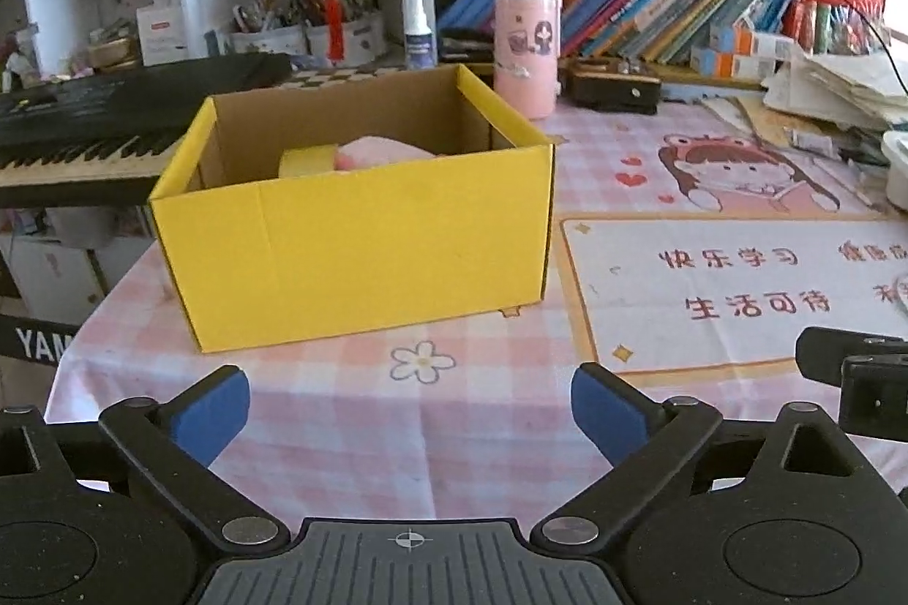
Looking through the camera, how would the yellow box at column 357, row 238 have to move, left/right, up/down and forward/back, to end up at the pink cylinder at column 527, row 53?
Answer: right 17.4 cm / up 23.0 cm / forward 32.7 cm
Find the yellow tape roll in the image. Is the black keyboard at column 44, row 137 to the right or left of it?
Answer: left
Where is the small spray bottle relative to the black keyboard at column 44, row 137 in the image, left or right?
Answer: right
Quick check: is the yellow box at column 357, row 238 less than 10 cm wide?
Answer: no
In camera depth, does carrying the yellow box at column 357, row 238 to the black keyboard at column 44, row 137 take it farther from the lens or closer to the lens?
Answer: farther
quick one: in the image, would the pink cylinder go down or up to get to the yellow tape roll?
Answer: down
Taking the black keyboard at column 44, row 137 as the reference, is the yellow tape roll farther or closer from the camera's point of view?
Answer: closer
